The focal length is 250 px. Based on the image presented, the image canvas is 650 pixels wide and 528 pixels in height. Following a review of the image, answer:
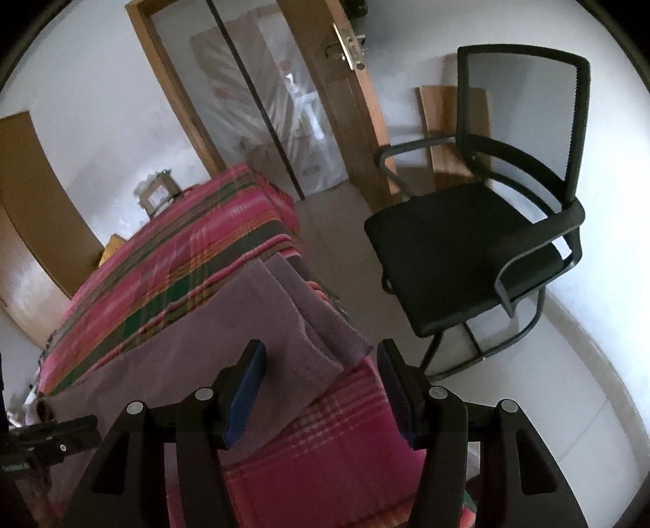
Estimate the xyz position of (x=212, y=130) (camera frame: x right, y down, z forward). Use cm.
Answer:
(-73.5, -98.4, 132.7)

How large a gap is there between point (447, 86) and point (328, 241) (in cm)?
102.7

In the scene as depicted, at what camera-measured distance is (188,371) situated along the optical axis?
0.145 meters

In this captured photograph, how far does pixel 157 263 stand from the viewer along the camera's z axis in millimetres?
315

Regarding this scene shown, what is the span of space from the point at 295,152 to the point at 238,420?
1.848 m

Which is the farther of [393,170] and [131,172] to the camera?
[131,172]

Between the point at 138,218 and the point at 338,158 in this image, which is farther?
the point at 338,158

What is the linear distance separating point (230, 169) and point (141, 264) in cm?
34.3

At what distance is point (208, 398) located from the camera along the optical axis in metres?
0.071

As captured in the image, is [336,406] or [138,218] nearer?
[336,406]

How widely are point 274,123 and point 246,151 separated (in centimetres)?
27.6

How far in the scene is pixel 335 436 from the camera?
0.097 metres

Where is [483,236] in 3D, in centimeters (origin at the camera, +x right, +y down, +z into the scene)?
(39.7, -10.5, 52.7)

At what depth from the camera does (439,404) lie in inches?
2.62

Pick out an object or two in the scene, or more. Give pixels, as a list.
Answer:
- mesh-backed chair [479, 243]

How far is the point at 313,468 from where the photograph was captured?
88mm

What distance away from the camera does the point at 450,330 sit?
2.648 feet

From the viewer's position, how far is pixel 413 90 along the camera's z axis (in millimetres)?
787
